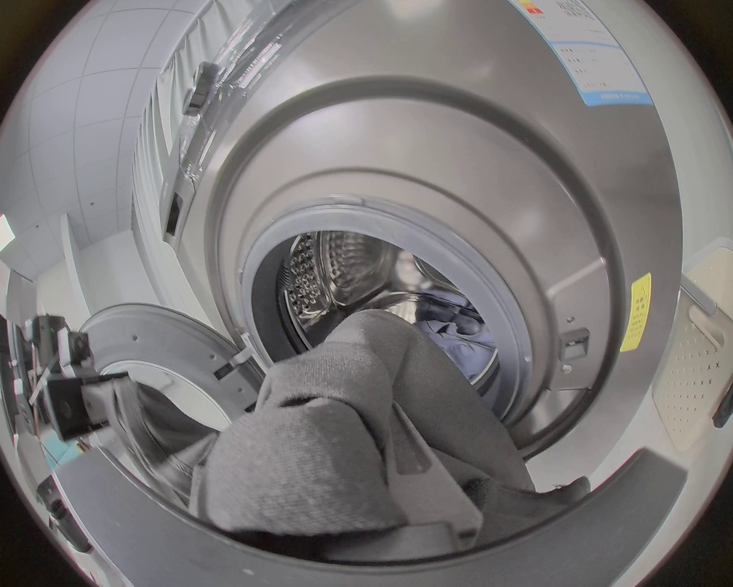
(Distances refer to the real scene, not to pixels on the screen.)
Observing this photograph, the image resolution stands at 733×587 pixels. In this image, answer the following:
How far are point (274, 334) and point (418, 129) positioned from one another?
0.293 m

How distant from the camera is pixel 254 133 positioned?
11.2 centimetres

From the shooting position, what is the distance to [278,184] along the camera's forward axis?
136 mm

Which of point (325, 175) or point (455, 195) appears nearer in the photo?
point (455, 195)

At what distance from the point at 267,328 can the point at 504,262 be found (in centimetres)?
28.1

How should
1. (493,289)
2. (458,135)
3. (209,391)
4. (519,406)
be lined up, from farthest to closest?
(209,391)
(519,406)
(493,289)
(458,135)

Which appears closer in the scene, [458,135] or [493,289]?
[458,135]

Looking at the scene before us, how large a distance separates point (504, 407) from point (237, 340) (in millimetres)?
369

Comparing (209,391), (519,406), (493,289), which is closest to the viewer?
(493,289)

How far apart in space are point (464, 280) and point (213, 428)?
39.3cm

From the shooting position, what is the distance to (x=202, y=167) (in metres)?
0.146

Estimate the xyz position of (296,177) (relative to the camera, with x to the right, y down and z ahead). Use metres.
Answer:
(-0.051, -0.083, 0.127)

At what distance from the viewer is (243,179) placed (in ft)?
0.476

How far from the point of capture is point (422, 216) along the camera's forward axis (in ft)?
0.339

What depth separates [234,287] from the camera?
0.231m

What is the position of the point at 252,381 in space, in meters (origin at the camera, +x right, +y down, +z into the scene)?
(-0.180, 0.142, 0.272)

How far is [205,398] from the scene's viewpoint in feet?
0.747

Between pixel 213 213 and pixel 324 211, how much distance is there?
0.153 metres

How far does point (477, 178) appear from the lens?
0.084 m

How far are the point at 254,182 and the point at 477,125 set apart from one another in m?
0.166

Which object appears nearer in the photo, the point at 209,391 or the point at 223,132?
the point at 223,132

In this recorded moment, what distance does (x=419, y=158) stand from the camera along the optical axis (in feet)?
0.300

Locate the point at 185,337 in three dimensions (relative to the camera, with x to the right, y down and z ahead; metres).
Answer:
(-0.261, 0.065, 0.220)
